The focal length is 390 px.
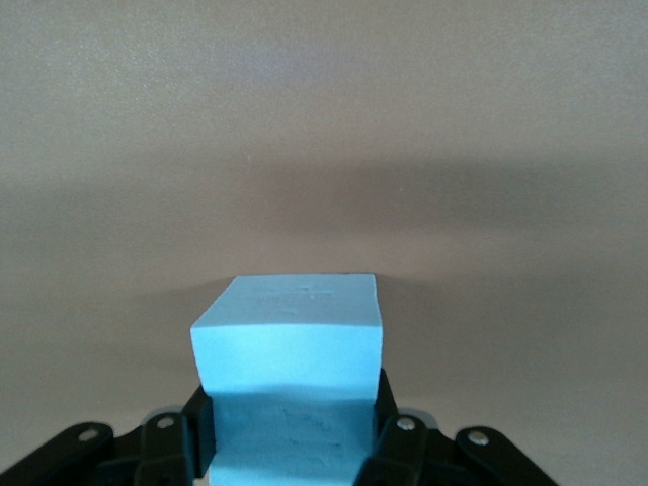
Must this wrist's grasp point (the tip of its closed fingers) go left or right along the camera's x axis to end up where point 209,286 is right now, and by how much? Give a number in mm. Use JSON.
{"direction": "left", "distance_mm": 43}

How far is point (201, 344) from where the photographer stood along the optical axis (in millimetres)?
125

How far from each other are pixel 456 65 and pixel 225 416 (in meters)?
0.156

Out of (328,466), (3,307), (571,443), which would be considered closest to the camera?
(328,466)

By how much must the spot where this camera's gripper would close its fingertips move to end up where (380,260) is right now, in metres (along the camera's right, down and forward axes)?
(0.035, -0.053, 0.012)

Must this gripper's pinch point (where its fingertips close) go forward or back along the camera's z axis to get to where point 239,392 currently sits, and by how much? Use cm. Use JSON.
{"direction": "back", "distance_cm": 3.4}

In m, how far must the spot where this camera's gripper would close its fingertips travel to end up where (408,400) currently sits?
0.064

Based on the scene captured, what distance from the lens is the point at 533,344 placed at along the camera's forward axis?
0.188 metres

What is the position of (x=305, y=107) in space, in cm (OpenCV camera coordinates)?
(-0.9, -5.5, 15.7)

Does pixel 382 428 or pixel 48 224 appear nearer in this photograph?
pixel 382 428

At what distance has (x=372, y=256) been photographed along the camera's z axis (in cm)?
17.5

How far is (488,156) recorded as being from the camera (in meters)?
0.163

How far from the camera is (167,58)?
0.151 meters

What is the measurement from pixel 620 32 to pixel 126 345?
24.9 centimetres

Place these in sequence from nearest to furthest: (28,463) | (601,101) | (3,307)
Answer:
(28,463)
(601,101)
(3,307)

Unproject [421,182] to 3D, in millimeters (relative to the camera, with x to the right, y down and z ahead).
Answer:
(40, -26, 166)

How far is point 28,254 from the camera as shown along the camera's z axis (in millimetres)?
173

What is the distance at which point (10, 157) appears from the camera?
16.1 cm

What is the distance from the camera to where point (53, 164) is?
0.162m

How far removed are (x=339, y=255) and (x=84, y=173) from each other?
11.4 cm

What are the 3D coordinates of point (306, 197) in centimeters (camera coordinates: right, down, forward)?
(-0.9, -2.0, 16.7)

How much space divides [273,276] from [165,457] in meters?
0.088

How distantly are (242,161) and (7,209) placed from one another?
10.5cm

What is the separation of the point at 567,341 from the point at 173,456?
18.0cm

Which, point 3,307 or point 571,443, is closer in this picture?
point 3,307

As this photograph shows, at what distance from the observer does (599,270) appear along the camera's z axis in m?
0.178
